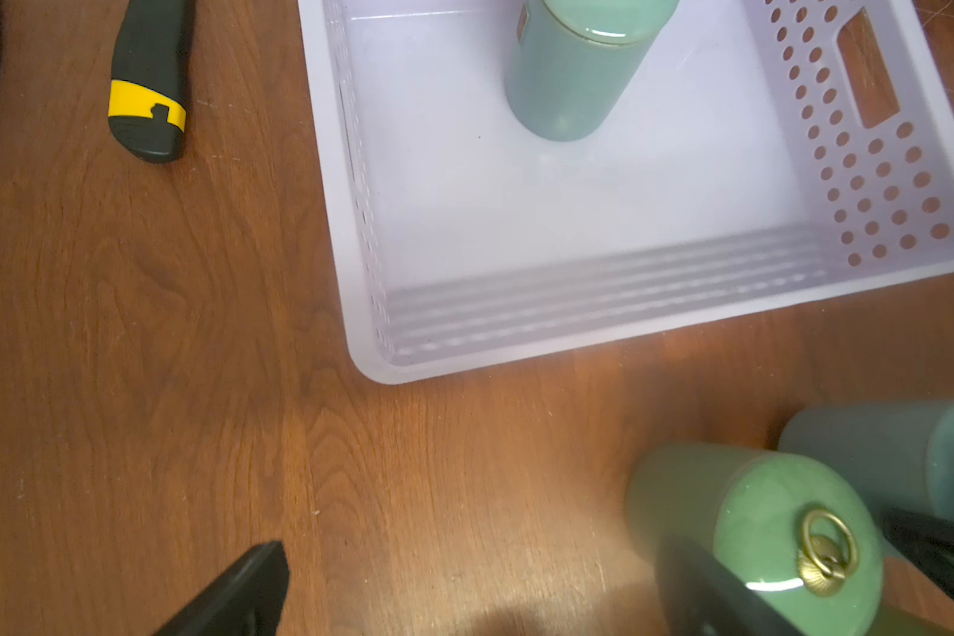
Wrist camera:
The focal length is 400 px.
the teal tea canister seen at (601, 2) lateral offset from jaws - Right 62 mm
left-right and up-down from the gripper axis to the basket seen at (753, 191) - Right 203 mm / up 35 mm
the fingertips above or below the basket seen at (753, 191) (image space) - Below
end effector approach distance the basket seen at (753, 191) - 240 mm
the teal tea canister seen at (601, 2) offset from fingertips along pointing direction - 183 mm
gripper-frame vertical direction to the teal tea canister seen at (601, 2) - Up
